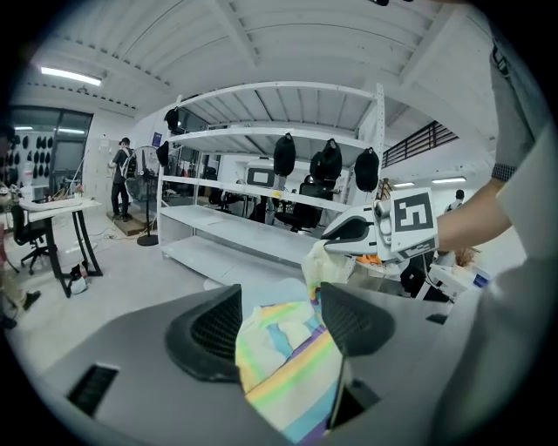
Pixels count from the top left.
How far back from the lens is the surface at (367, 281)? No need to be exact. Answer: Around 132 centimeters
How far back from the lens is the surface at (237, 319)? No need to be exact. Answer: Around 8 centimeters
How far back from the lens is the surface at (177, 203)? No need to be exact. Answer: Around 371 centimeters
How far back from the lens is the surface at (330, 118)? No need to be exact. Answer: Around 105 centimeters
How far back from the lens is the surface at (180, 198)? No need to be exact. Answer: Around 433 centimeters
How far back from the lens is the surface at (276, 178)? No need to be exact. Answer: Around 102 centimeters
